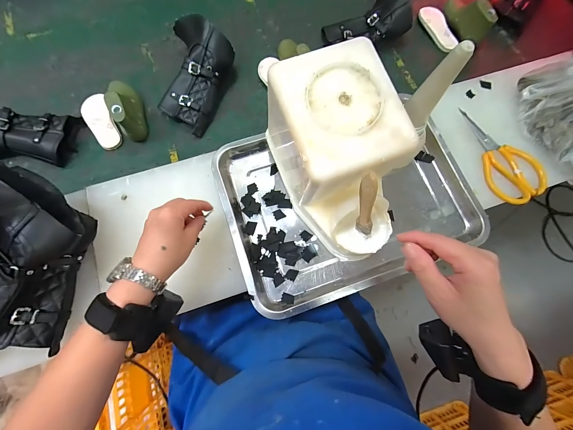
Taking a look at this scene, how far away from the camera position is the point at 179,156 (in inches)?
19.40

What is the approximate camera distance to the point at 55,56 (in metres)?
0.546

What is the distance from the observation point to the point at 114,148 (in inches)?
19.51

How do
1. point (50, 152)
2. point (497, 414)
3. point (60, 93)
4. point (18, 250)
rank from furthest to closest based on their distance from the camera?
1. point (60, 93)
2. point (50, 152)
3. point (18, 250)
4. point (497, 414)

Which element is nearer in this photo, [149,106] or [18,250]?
[18,250]

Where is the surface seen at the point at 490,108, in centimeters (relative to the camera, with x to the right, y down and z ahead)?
(40.9, -21.3, 50.9)

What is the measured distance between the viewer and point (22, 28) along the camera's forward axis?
57.2 centimetres

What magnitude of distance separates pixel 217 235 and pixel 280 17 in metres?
0.533

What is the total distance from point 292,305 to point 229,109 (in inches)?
15.98

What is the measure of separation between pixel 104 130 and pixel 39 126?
0.347 feet

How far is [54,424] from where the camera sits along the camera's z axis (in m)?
0.216

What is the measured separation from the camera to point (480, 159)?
46.1 cm

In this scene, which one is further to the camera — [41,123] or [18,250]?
[41,123]

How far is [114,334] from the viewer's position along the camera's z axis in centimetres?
25.0

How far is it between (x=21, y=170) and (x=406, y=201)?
563mm

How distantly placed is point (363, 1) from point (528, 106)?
437 millimetres

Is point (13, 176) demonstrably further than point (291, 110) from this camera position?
Yes

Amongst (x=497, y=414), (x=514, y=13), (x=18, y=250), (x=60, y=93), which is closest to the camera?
(x=497, y=414)

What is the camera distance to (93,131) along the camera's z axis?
494 mm

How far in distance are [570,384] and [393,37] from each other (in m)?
1.530

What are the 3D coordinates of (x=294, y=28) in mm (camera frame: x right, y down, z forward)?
(20, -430, 585)

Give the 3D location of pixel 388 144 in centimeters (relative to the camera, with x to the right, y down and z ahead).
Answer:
(10.7, -7.4, 26.7)

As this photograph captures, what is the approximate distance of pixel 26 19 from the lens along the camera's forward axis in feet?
1.894
